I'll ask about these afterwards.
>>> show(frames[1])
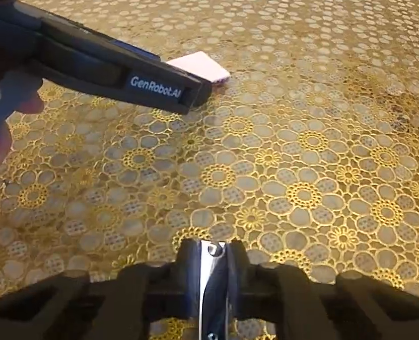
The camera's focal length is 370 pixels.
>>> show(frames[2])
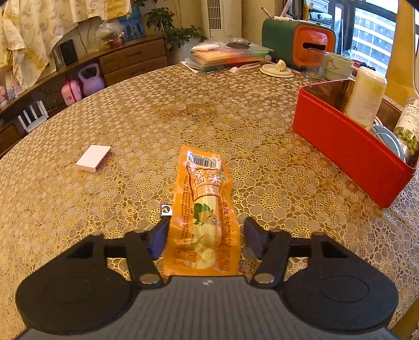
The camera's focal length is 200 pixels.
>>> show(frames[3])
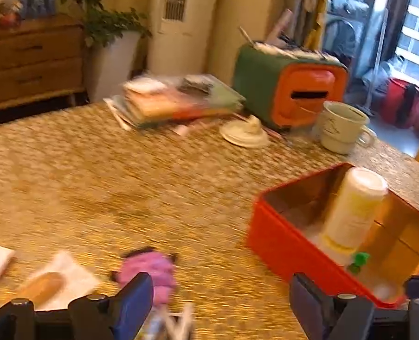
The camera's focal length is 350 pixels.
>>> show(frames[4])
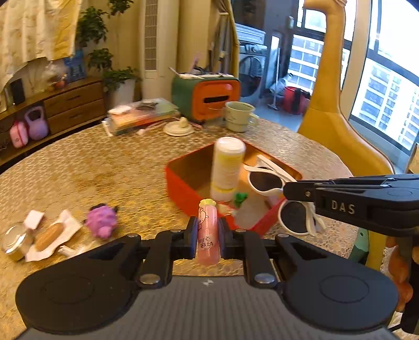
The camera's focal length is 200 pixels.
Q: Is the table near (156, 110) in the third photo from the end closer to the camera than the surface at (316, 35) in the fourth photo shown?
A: Yes
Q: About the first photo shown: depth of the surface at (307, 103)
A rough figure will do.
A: 0.25 m
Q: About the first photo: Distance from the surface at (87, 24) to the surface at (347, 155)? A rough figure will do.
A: 0.28 m
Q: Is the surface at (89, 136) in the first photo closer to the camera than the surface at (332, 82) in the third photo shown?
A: Yes
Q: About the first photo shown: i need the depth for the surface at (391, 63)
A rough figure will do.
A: 0.30 m
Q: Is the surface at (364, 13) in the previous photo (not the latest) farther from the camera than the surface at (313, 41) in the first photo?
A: Yes
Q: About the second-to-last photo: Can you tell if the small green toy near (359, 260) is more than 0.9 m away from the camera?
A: No
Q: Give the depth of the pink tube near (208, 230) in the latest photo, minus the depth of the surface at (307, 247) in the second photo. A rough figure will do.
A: 0.04 m
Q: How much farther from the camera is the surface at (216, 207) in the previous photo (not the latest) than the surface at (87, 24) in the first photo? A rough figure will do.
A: 0.08 m
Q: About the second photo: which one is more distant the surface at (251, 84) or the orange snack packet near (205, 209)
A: The surface at (251, 84)
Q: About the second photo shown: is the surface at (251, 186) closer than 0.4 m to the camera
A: Yes
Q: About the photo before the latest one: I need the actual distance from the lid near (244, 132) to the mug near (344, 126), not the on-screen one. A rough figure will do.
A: 0.18 m
